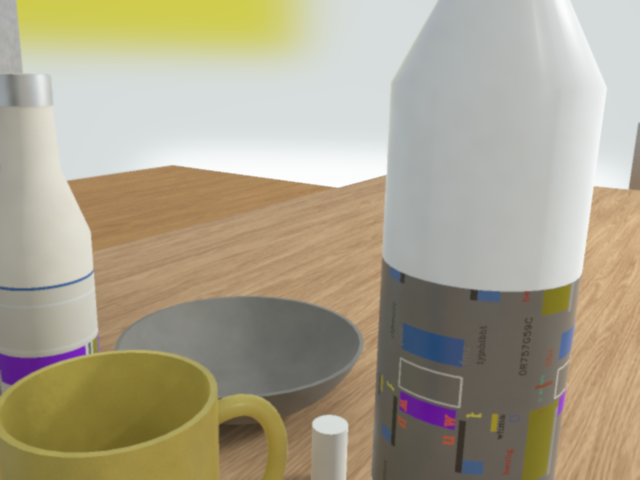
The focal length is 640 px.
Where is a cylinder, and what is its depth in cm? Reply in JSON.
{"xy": [329, 448], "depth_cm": 36.3}
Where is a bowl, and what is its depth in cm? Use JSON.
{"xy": [256, 346], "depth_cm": 53.5}
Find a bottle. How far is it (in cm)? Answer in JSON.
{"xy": [39, 240], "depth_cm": 35.6}
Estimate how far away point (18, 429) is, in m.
0.278
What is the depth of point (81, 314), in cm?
38.2
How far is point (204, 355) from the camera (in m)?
0.521
